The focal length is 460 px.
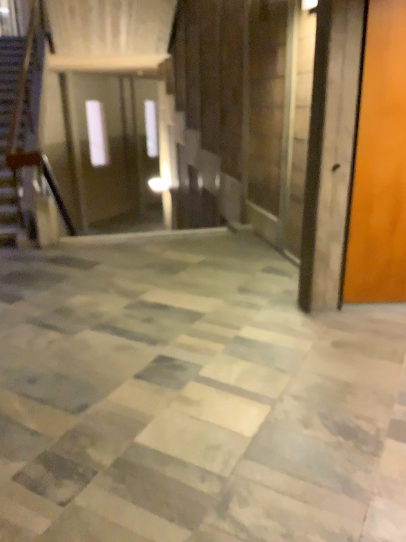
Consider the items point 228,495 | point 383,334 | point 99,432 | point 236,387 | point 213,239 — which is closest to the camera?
point 228,495

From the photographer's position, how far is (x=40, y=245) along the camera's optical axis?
4656 mm

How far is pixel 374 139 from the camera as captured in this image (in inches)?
111

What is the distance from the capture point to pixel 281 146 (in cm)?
423

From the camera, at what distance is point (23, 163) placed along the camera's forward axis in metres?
4.54

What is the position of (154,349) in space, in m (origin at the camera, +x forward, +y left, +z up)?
(2.72, 0.28, -0.50)

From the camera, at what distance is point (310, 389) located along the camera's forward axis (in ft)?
7.62

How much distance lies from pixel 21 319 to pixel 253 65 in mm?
3189

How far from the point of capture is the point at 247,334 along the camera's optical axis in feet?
9.45

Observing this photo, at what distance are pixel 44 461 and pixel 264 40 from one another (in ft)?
12.9

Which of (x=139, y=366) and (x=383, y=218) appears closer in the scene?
(x=139, y=366)

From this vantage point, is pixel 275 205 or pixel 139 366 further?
pixel 275 205

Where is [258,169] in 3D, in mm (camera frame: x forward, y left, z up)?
(4668, -567, 970)

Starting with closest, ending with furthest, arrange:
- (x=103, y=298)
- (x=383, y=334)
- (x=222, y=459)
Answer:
(x=222, y=459), (x=383, y=334), (x=103, y=298)

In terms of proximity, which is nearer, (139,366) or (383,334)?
(139,366)

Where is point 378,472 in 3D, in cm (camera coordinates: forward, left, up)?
(180, -69, -81)

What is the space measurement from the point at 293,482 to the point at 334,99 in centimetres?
212

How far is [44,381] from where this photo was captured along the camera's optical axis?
241 centimetres

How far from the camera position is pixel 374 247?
3.05m

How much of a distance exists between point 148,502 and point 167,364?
943mm

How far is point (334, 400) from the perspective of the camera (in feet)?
7.35

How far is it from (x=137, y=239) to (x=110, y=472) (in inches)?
132

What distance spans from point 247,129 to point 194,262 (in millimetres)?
1582
